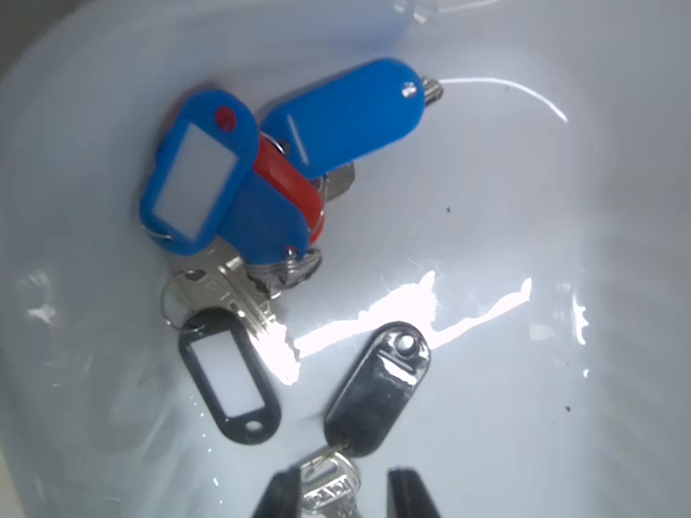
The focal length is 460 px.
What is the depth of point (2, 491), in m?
0.159
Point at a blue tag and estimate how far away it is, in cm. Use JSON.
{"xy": [362, 111], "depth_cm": 12.6}
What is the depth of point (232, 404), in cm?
15.3
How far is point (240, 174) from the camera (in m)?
0.123
